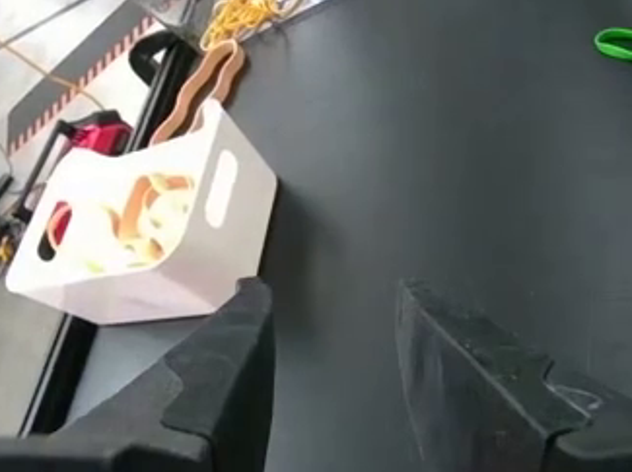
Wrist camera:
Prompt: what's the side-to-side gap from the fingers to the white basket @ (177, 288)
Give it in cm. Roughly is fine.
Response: Probably 8 cm left.

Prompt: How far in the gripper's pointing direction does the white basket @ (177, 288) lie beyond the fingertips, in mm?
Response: About 270 mm.

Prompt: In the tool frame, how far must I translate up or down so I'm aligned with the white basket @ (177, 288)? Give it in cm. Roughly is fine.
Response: Move 14 cm down.

